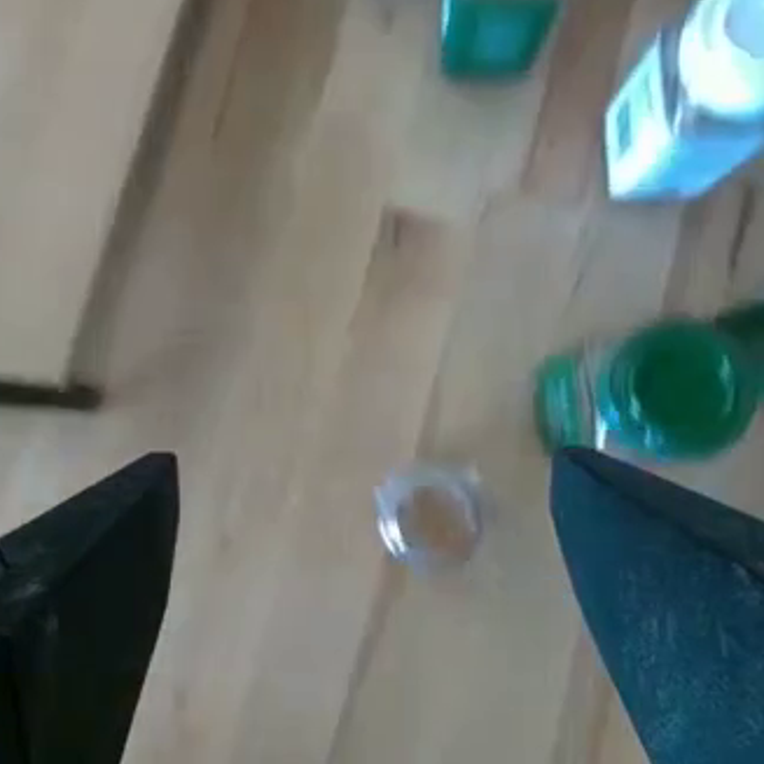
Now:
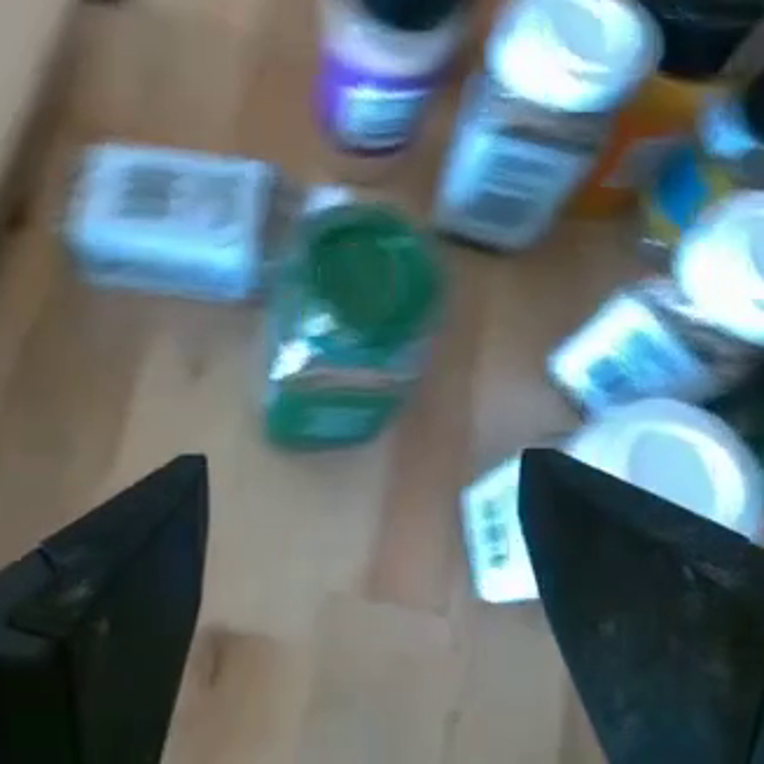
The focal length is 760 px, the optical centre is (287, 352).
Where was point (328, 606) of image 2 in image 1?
[485, 202]
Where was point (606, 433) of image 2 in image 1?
[714, 0]
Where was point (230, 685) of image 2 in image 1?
[408, 254]
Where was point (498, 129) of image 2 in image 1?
out of view
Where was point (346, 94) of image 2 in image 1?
out of view
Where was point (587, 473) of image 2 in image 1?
on the gripper
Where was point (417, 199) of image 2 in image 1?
out of view
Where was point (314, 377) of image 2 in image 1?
out of view
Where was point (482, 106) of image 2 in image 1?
out of view
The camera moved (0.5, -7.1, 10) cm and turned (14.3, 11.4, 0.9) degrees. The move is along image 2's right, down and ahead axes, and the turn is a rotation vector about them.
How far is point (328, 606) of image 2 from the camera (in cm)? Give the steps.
Match in image 1: (485, 202)
Lens distortion: small
With the camera's turn undone = (485, 202) rotated by (-14.3, -11.4, -0.9) degrees = (326, 394)
Shift in y = 394 - 606 = -212 px
Pixels from centre = 394 - 352 = 42 px
Depth = (focal length * move down - pixels from centre * move ahead) / shift = (760 * (-7.1) - 42 * 10) / (-212) = (-5396 - 420) / (-212) = -5816 / (-212) = 27.4 cm
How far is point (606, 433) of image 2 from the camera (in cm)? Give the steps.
Match in image 1: (714, 0)
Lens distortion: small
With the camera's turn undone = (714, 0) rotated by (-14.3, -11.4, -0.9) degrees = (506, 225)
Shift in y = 225 - 433 = -208 px
Pixels from centre = 225 - 352 = -127 px
Depth = (focal length * move down - pixels from centre * move ahead) / shift = (760 * (-7.1) - (-127) * 10) / (-208) = (-5396 - (-1270)) / (-208) = -4126 / (-208) = 19.8 cm
